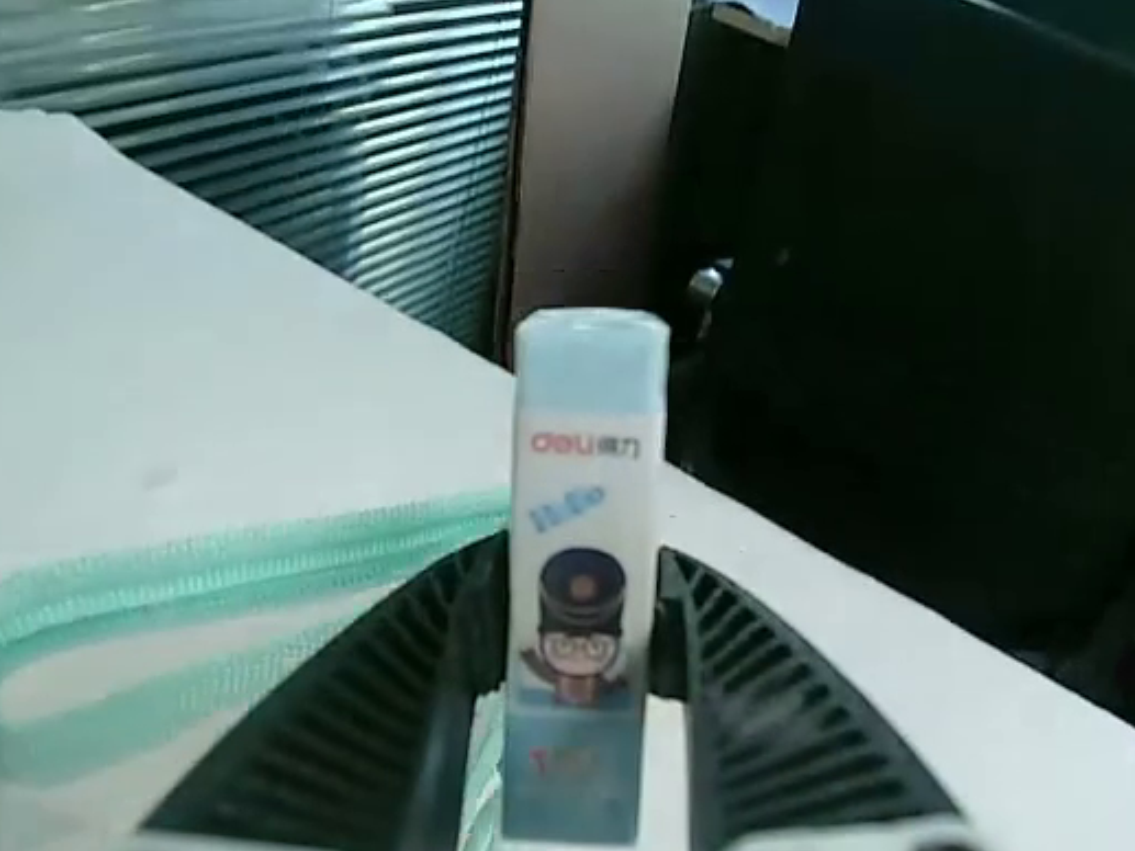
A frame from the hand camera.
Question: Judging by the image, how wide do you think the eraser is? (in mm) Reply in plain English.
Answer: Measured across, the eraser comes to 18 millimetres.

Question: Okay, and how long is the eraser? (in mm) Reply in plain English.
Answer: A ruler laid along the eraser would read about 69 millimetres.

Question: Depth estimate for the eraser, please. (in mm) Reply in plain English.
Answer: The distance from the camera to the eraser is 123 millimetres.

